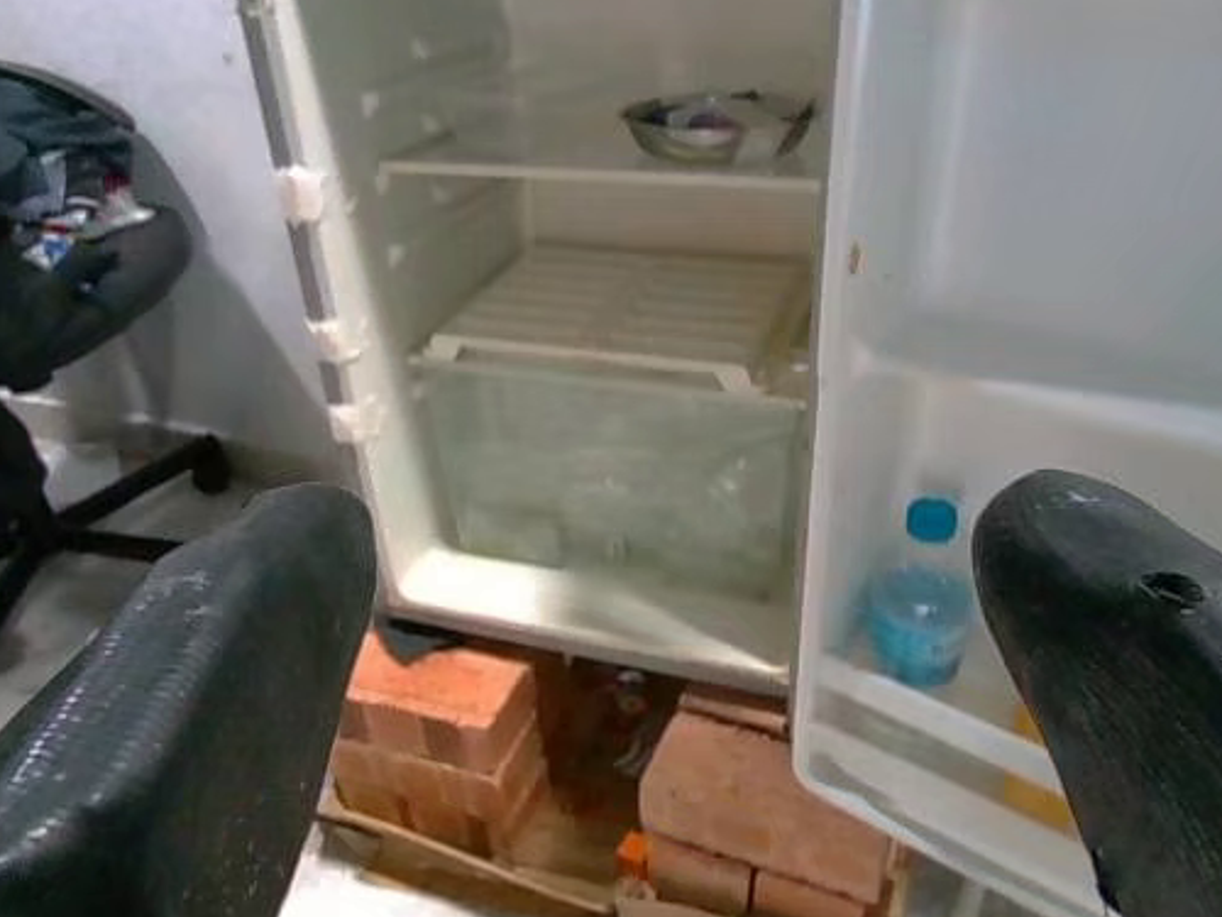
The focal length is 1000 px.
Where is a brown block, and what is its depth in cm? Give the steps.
Position in the image: (724, 793)
Opposite edges: (649, 765), (888, 842)
Span in the image = √((888 − 649)² + (842 − 765)²) = 251 px
Real span ≈ 19.8 cm
Depth = focal length × real span / span in the image = 1000 × 19.8 / 251 = 78.9 cm
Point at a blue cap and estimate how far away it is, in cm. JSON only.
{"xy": [932, 514], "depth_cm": 58.0}
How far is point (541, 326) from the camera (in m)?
0.869
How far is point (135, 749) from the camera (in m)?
0.060
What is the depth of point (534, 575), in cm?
95.4
